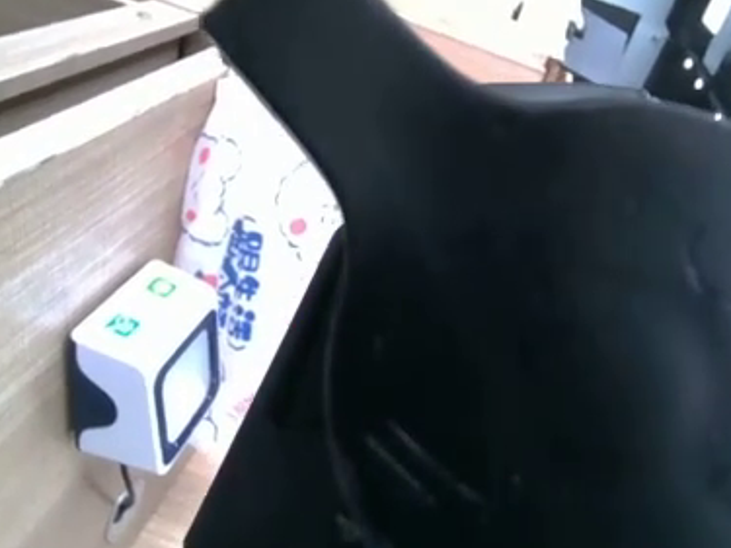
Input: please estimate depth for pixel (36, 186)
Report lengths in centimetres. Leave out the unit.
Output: 33.2
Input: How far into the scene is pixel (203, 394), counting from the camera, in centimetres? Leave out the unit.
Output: 48.3
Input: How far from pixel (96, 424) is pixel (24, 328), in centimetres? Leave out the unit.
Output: 8.9
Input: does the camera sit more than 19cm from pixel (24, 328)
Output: Yes
